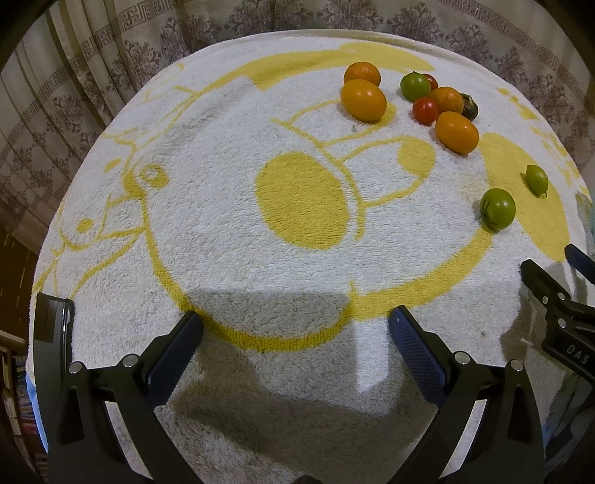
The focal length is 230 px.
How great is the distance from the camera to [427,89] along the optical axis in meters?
0.167

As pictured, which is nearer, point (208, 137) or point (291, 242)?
point (291, 242)

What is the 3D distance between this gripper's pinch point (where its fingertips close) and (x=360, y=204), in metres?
0.072

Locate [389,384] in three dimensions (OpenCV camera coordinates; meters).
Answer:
(0.048, 0.071, 0.093)

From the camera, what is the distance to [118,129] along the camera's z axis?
20.6 centimetres

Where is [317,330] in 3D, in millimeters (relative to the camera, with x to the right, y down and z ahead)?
(11, 43, 108)

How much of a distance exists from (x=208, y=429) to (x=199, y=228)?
0.120 meters

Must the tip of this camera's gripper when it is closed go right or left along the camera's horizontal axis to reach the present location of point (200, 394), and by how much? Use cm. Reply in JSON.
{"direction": "left", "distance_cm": 5.0}

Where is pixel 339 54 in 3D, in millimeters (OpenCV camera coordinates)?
(66, -286, 249)

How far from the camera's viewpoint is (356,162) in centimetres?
15.3

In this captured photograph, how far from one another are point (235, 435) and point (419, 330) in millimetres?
104

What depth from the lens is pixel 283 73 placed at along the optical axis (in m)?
0.216

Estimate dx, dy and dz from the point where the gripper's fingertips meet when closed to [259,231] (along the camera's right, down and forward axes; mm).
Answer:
(-21, -43, 1)

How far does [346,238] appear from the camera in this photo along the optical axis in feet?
0.420

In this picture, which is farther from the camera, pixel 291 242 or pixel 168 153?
pixel 168 153

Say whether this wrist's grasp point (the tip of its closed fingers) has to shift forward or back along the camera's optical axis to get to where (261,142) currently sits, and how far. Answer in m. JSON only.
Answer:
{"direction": "forward", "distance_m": 0.034}

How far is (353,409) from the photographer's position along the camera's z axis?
89 millimetres

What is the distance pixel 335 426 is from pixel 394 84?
12.82 inches

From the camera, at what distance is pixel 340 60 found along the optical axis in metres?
0.237

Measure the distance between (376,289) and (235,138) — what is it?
153mm

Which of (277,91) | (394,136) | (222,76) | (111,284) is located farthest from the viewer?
(222,76)

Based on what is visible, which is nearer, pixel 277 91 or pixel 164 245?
pixel 164 245

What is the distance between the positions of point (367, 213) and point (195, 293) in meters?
0.111

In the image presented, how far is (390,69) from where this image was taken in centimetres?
22.8

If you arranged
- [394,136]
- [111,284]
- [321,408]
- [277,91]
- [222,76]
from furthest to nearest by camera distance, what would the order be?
[222,76] → [277,91] → [394,136] → [111,284] → [321,408]

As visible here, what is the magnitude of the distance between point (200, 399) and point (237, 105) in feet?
0.783

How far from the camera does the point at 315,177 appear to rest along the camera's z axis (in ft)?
0.483
